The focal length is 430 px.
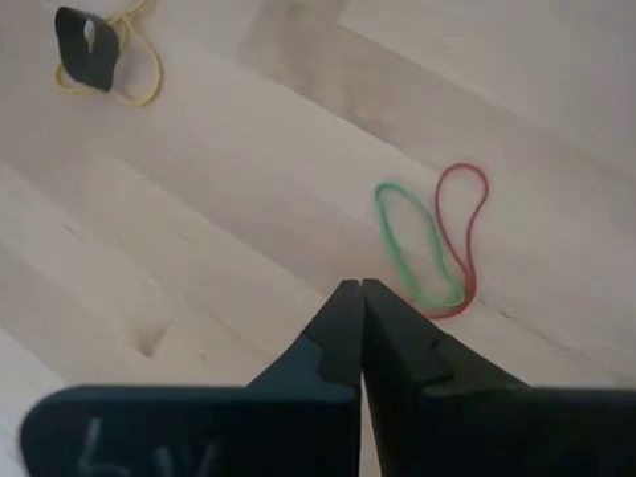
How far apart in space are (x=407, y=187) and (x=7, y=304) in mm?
276

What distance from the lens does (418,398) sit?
0.207 feet

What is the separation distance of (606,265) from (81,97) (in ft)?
1.095

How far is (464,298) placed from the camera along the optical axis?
0.232 m

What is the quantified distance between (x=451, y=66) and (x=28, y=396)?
337 millimetres

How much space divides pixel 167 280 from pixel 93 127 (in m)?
0.116

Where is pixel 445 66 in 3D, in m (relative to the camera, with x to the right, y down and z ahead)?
(0.072, -0.097, 0.242)

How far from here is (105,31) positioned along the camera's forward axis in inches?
10.73

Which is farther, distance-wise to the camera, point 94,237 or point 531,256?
point 94,237

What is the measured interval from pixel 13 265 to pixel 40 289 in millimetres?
28

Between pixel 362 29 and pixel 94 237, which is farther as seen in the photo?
pixel 94 237

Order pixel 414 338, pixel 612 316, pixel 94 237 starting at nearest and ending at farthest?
pixel 414 338 < pixel 612 316 < pixel 94 237

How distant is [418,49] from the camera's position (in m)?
0.246

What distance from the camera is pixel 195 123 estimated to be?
0.270 meters

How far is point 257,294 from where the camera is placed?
255 mm

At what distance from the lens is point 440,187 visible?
23.8cm

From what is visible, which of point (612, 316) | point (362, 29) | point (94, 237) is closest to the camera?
point (612, 316)

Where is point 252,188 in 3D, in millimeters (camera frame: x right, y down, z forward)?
(-40, -30, 260)

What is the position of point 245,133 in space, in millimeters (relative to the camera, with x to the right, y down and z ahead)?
(-44, -65, 263)

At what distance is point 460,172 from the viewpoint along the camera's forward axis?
23.7 centimetres

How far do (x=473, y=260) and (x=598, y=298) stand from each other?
6.3 centimetres

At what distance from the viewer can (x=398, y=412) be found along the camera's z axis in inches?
2.92

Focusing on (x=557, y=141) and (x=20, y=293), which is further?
(x=20, y=293)
